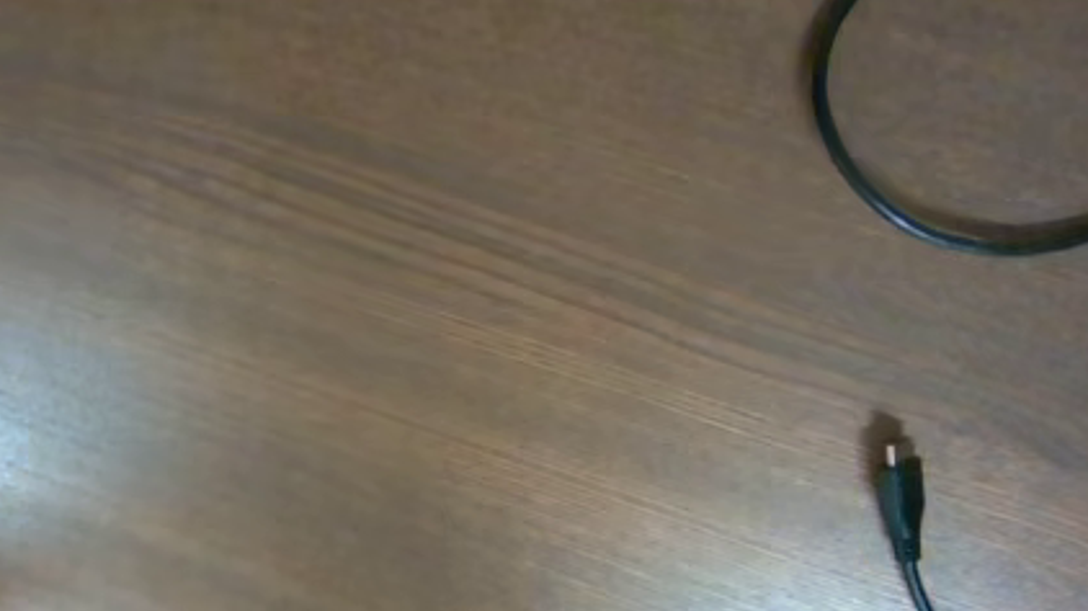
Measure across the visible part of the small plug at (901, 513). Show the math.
Actual span ≈ 5.2 cm
Edges: (901, 439), (901, 563)
Span in the image = 563 - 439 = 124 px
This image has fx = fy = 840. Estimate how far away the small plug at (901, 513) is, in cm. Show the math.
Distance = focal length * actual span / span in the image = 840 * 5.2 / 124 = 35.2 cm
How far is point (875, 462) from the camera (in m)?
0.35
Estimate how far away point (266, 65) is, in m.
0.38
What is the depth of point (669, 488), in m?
0.37
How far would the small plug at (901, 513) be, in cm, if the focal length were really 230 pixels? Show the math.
Distance = focal length * actual span / span in the image = 230 * 5.2 / 124 = 9.6 cm
